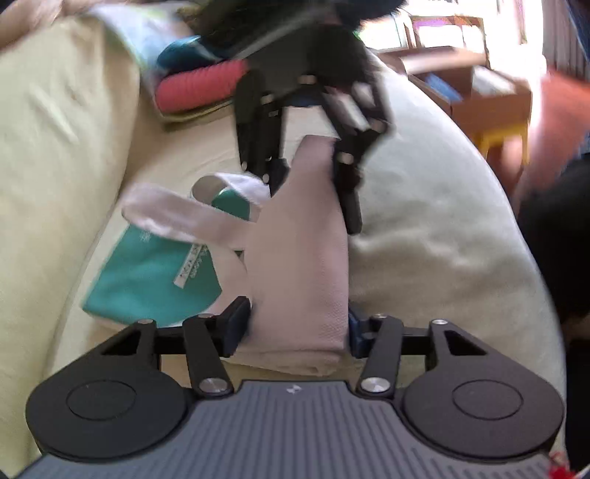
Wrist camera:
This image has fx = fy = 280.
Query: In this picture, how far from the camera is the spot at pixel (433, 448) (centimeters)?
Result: 4.0cm from the camera.
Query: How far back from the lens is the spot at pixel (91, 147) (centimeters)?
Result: Roughly 32.7cm.
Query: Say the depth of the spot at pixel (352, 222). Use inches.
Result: I'd say 6.1in.
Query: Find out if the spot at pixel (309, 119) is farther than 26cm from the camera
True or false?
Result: True.
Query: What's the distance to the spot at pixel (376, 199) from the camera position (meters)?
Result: I'd say 0.202m.
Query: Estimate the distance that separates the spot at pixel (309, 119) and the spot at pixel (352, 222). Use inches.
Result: Estimated: 9.3in.
